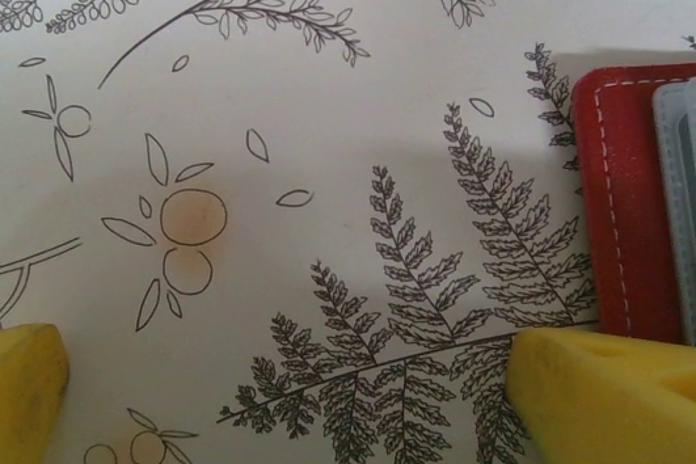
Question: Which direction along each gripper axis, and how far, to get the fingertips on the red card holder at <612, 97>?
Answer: 5.2 cm to the right, 4.2 cm up, 1.6 cm forward

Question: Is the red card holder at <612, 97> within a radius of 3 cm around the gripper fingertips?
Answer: no

